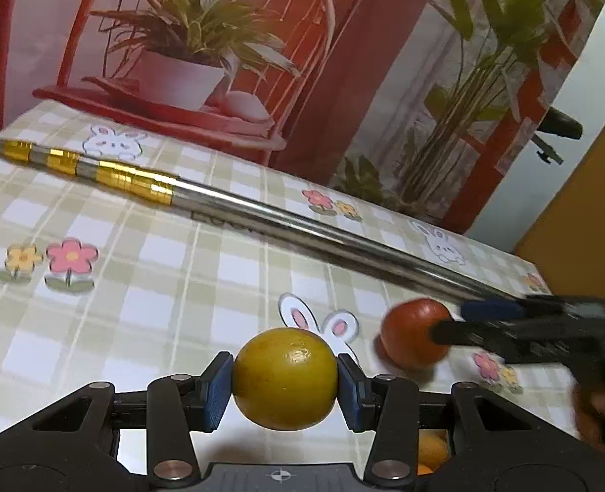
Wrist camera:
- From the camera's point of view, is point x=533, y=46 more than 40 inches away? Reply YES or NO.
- NO
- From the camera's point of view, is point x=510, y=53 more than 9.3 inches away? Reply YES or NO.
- YES
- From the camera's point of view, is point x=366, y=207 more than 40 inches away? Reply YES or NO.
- NO
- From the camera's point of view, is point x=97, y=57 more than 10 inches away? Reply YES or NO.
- YES
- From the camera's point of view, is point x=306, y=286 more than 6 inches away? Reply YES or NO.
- YES
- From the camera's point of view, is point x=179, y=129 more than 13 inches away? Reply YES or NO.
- YES
